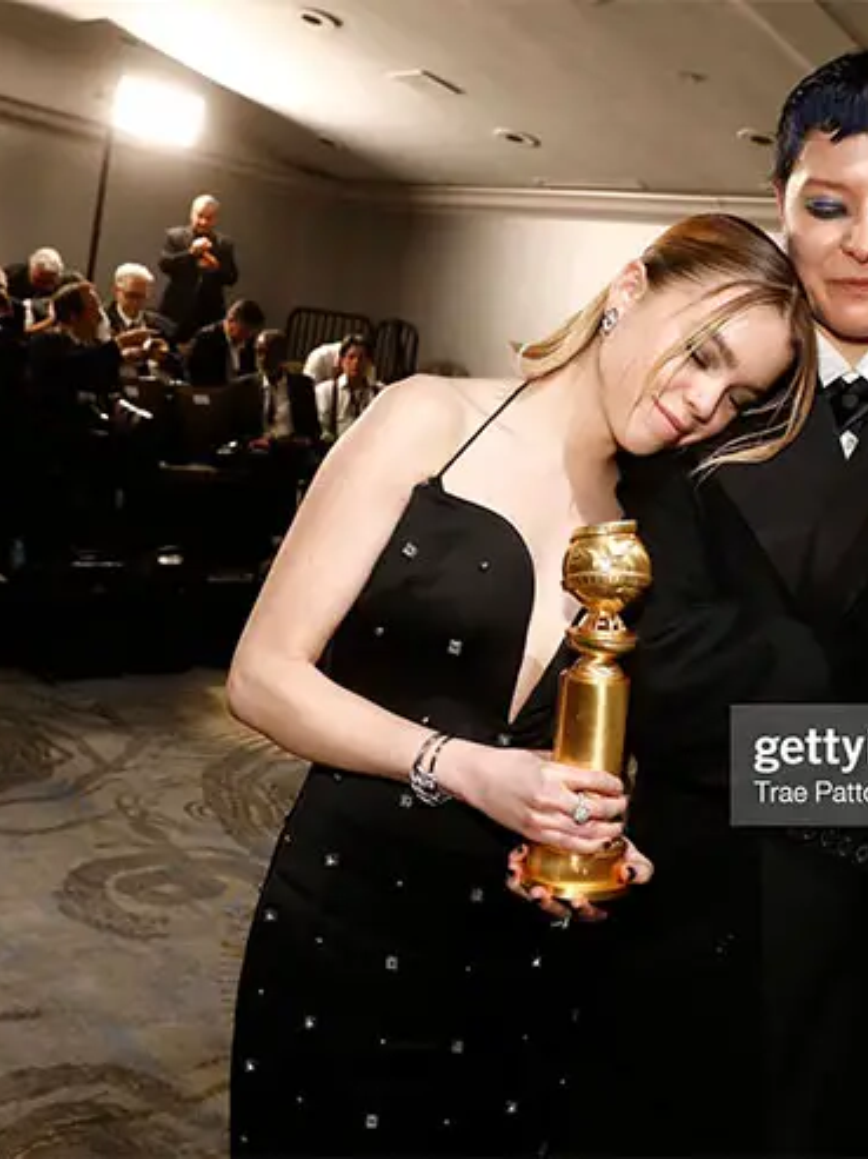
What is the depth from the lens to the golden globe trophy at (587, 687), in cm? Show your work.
Edge pixels: (599, 523), (575, 902)
Real size across the line of sight ≈ 39.4 cm
Apparent size = √((599 - 575)² + (902 - 523)²) = 380 px
Focal length ≈ 1310 px
Depth = focal length · real size / apparent size = 1310 · 39.4 / 380 = 135.8 cm
